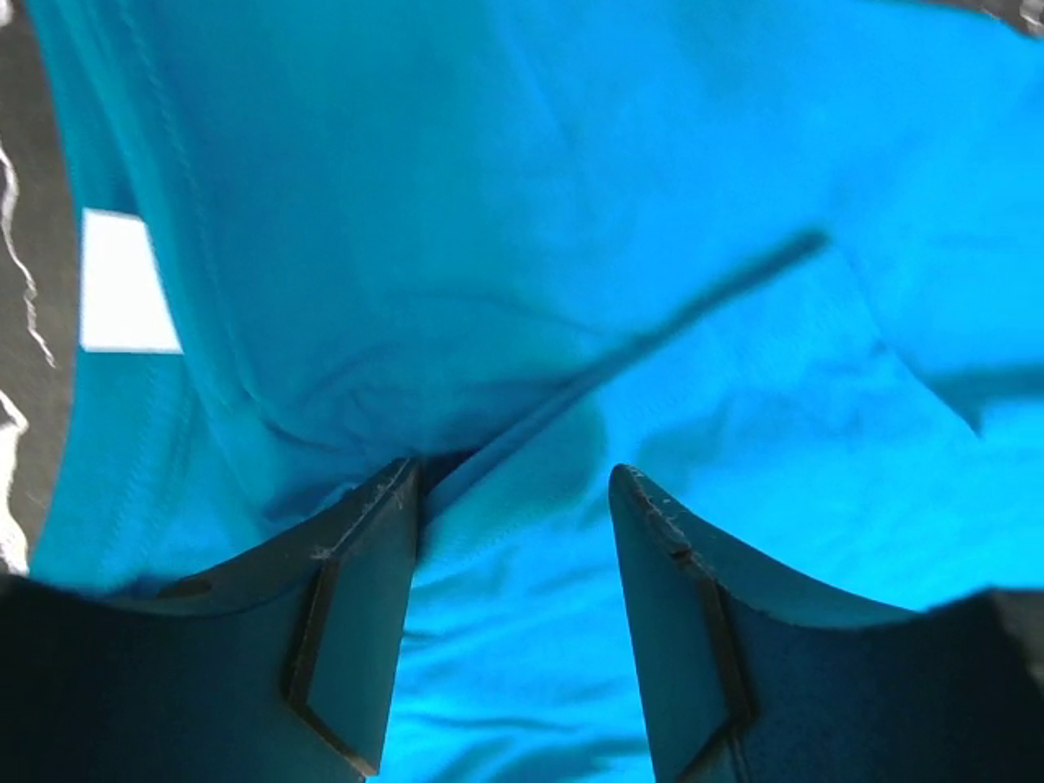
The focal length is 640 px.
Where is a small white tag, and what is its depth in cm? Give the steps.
Pixel: (128, 281)
Edge pixels: (131, 216), (131, 351)
Span in the image = 351 - 216 = 135 px
Real span ≈ 2.8 cm
Depth = focal length × real span / span in the image = 640 × 2.8 / 135 = 13.3 cm
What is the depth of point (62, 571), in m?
0.15
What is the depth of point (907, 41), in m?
0.14
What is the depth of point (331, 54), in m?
0.12
